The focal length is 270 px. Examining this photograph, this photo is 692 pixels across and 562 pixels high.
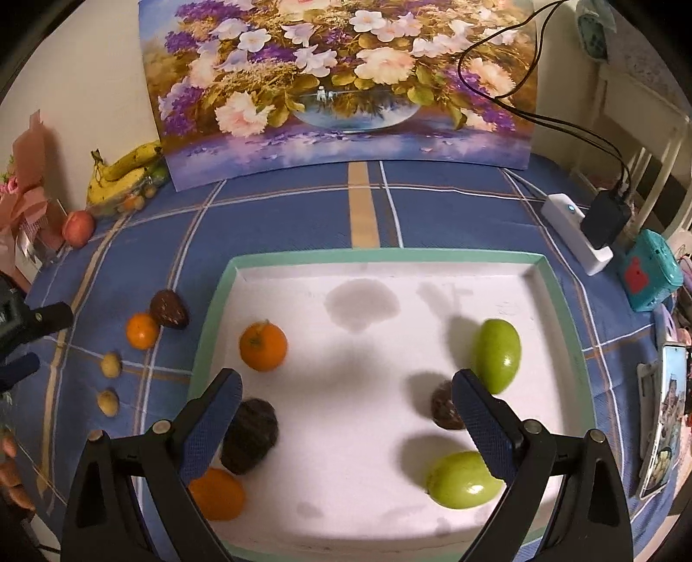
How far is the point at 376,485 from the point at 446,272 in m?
0.179

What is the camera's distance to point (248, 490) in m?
0.140

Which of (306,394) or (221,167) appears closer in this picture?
(306,394)

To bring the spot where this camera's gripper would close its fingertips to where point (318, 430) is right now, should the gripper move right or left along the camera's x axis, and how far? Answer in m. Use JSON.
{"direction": "left", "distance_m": 0.019}

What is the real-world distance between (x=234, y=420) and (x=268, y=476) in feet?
0.165

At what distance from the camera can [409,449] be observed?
0.152 m

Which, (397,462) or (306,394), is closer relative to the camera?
(397,462)

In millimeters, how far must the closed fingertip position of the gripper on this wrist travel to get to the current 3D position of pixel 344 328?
77

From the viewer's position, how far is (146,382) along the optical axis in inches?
7.38

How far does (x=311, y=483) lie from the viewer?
5.67 inches

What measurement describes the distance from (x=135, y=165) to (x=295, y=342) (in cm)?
43.3

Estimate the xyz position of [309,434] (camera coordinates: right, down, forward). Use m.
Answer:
(-0.024, 0.094, 0.163)

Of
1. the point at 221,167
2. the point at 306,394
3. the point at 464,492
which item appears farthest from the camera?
the point at 221,167

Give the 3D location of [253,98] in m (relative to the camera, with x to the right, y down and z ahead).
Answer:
(-0.123, -0.267, 0.268)

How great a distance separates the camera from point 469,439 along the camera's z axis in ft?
0.492

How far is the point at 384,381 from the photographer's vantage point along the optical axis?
18.0 cm

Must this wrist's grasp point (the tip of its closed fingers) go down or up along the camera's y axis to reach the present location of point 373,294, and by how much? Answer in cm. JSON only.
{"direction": "up", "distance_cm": 3.9}

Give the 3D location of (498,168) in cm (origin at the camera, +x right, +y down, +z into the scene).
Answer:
(24.0, -20.1, 32.9)

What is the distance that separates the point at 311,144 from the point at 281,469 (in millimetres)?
372

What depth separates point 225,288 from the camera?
0.208 m

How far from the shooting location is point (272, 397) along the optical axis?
0.179 metres

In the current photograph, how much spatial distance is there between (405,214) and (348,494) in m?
0.257

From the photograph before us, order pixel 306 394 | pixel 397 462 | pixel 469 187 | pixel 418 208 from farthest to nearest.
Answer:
pixel 469 187, pixel 418 208, pixel 306 394, pixel 397 462

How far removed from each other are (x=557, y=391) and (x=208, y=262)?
353 millimetres

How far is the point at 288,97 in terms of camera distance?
0.892ft

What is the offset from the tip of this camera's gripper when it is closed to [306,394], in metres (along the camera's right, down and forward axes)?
(-0.028, 0.033, 0.049)
